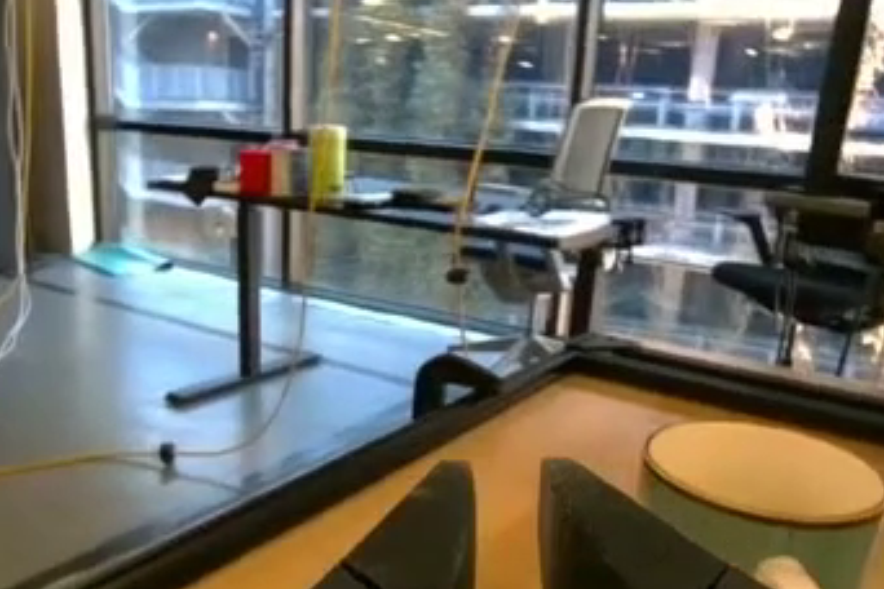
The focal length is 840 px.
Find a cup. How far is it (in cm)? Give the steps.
Position in the image: (763, 492)
Edges: (657, 433), (870, 554)
Size in the image = √((870 - 657)² + (554 - 433)²) = 245 px
True size ≈ 9.2 cm
Distance = focal length × true size / size in the image = 840 × 9.2 / 245 = 31.5 cm
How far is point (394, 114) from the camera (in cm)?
373.0
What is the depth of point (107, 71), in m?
4.564
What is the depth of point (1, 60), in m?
4.133
